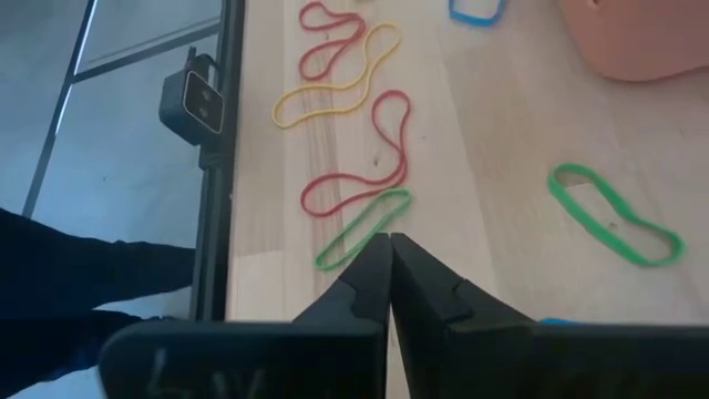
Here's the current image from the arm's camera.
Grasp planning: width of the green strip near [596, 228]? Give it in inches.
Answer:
1 in
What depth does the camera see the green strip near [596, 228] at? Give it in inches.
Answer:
8 in
